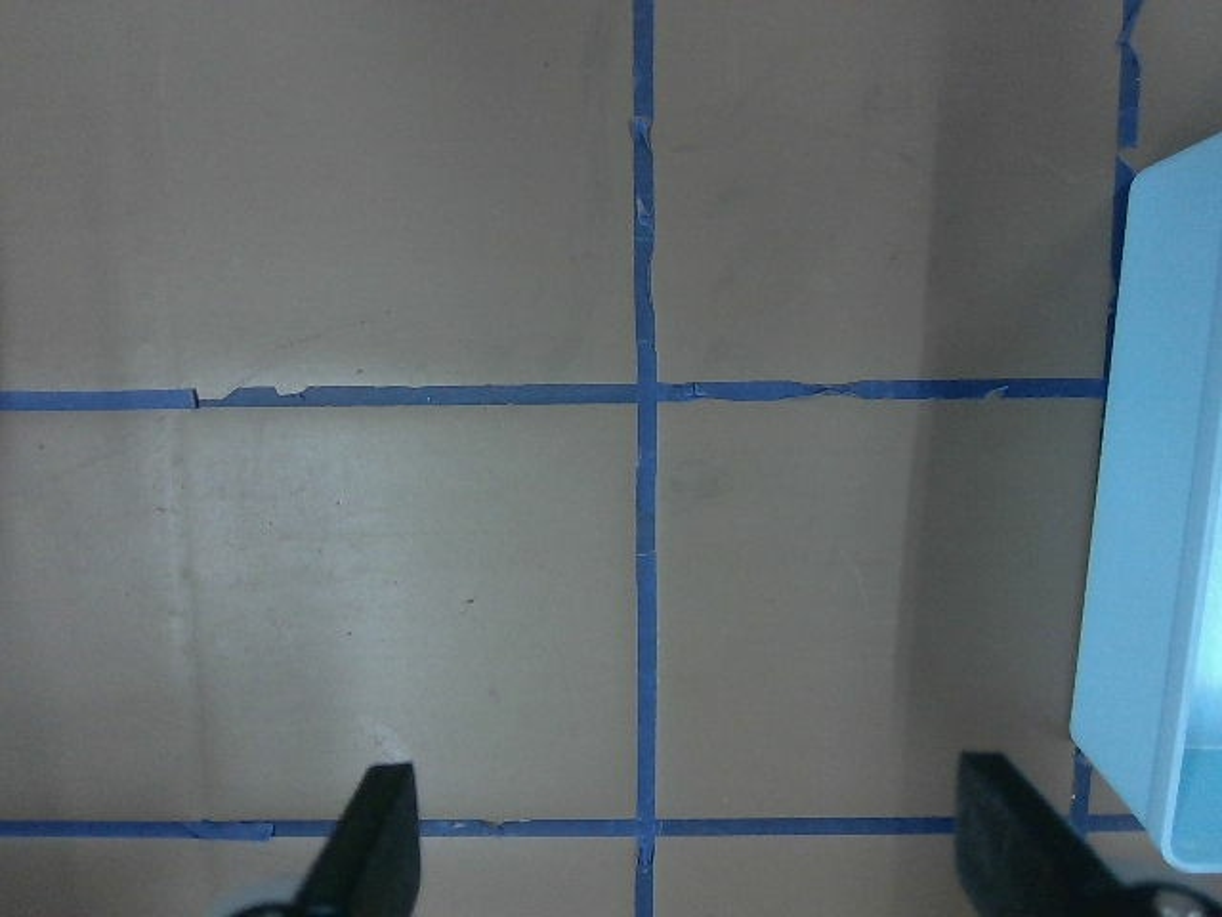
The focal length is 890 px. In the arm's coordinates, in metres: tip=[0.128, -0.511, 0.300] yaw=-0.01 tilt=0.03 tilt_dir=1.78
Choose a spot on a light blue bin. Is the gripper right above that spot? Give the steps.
Light blue bin: at (1148, 696)
Going straight down, the gripper lands at: (644, 525)
Gap right in the picture ≈ 0.222 m
Gap up in the picture ≈ -0.072 m
Picture right, in the arm's axes = (cos(yaw), sin(yaw)) = (cos(-0.01), sin(-0.01)) = (1.000, -0.010)
Picture up, in the arm's axes = (-sin(yaw), cos(yaw)) = (0.010, 1.000)
Move = gap right × picture right + gap up × picture up = 0.222 × (1.000, -0.010) + (-0.072) × (0.010, 1.000) = (0.221, -0.074) m
Goal = tip + move = (0.128, -0.511) + (0.221, -0.074) = (0.349, -0.585) m
Distance to move = √(0.221² + (-0.074)²) = 0.233 m
Lined up (within 0.02 m)? 0.233 ≥ 0.02, so no
